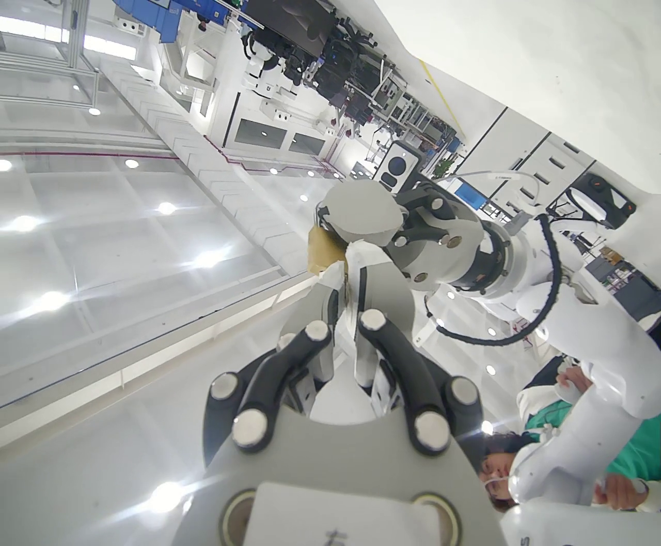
3D dist the surface at (257, 408) to the pinched key at (348, 290) (m): 0.08
camera range gap the surface at (69, 262) over the surface at (410, 364) (m): 2.33
depth at the pinched key at (348, 290) (m): 0.13
the surface at (182, 367) to the surface at (204, 218) dist (m): 2.27
the surface at (269, 330) → the surface at (69, 262) length (m): 2.35
3D distance between the surface at (410, 364) and the surface at (500, 352) (m): 6.46
the surface at (204, 218) depth (m): 3.85
